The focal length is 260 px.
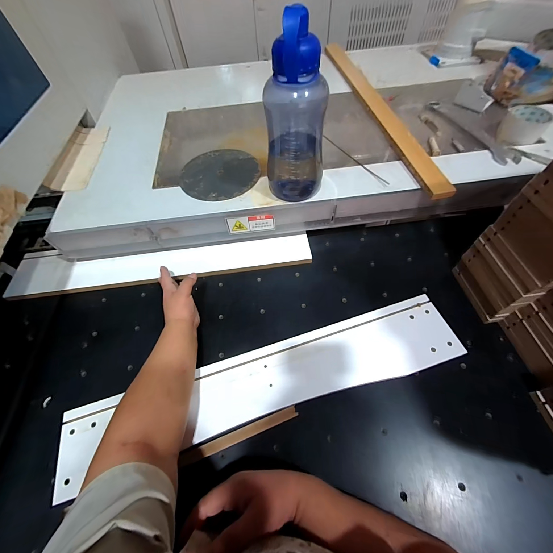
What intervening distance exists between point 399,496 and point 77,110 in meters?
1.05

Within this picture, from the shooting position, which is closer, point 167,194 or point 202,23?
point 167,194

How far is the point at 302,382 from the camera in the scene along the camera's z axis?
1.392 feet

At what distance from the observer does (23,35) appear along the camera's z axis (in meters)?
0.52

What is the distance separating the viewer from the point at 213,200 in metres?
0.53

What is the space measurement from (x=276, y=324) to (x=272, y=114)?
0.36 metres

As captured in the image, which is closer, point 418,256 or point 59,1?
point 418,256

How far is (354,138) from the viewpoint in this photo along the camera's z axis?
0.67 metres

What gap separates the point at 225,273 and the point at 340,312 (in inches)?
10.16

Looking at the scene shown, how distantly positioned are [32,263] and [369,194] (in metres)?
0.77

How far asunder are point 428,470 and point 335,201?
1.535 feet

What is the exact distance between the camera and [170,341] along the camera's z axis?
407mm

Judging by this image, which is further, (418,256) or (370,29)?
(370,29)

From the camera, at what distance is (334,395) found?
421mm

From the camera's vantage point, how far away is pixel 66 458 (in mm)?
385

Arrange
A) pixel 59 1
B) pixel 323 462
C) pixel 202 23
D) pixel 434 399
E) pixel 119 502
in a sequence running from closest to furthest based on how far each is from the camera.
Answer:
pixel 119 502, pixel 323 462, pixel 434 399, pixel 59 1, pixel 202 23

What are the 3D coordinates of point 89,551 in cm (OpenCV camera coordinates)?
(-14.6, 21.3, 19.9)

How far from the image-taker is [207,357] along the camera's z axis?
0.46m

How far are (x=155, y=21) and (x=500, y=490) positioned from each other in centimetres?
226.0

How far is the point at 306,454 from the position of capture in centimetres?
38.1

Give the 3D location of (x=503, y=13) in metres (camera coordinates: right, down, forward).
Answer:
(0.604, -0.700, 0.680)

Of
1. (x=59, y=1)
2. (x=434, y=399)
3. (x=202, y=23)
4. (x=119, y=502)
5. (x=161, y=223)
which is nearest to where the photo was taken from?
(x=119, y=502)

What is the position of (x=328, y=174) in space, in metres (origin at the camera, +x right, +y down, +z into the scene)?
(0.114, -0.222, 0.555)
